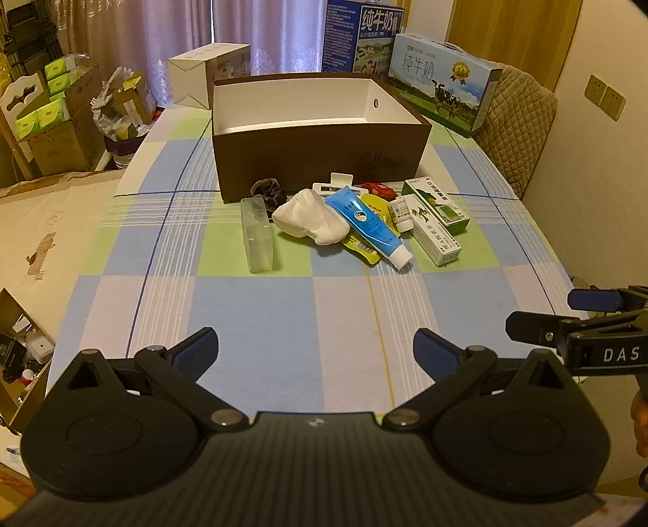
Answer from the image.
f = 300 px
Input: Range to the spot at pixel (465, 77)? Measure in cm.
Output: The depth is 58.1 centimetres.
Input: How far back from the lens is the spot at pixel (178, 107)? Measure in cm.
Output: Looks like 66.8 centimetres.
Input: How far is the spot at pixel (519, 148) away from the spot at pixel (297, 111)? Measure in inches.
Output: My estimate is 33.0 inches.
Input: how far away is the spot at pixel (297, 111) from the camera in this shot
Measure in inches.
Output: I'd say 24.2 inches.
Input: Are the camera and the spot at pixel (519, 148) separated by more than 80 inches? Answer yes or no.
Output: no
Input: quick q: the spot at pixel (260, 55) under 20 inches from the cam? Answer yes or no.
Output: no
